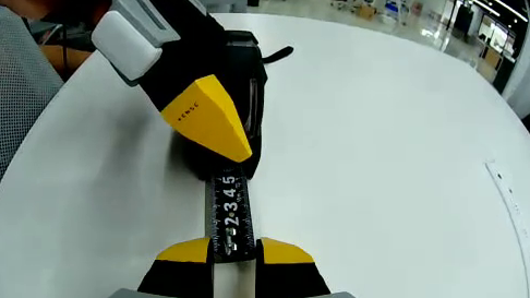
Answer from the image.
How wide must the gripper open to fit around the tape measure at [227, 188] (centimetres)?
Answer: approximately 2.3 centimetres
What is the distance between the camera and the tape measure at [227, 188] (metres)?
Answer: approximately 0.138 metres
